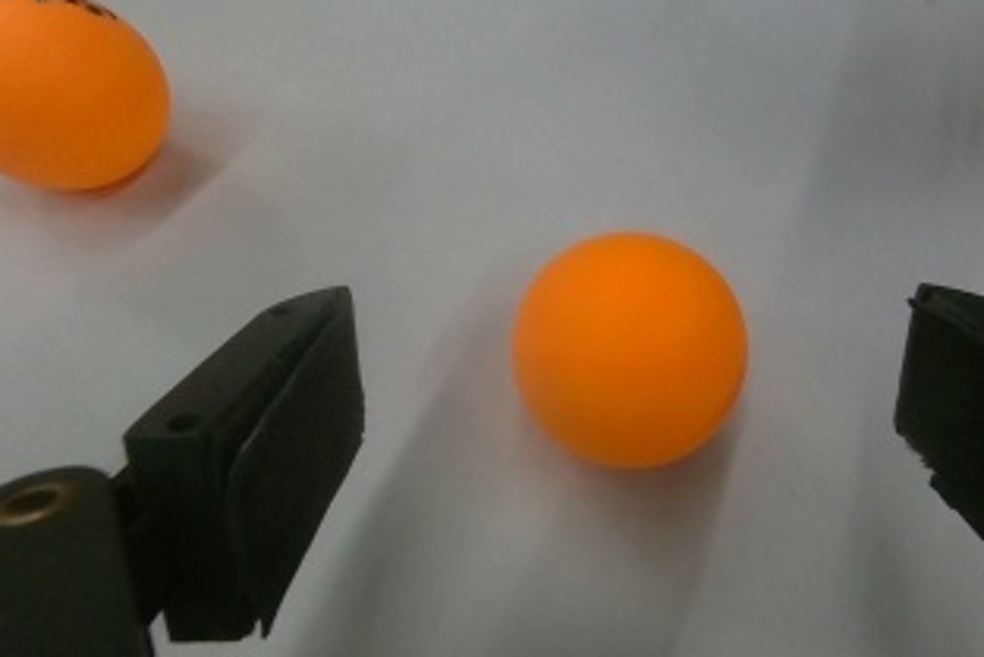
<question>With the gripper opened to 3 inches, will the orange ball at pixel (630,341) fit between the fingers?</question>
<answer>yes</answer>
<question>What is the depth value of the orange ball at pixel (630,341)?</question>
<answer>10.1 centimetres</answer>
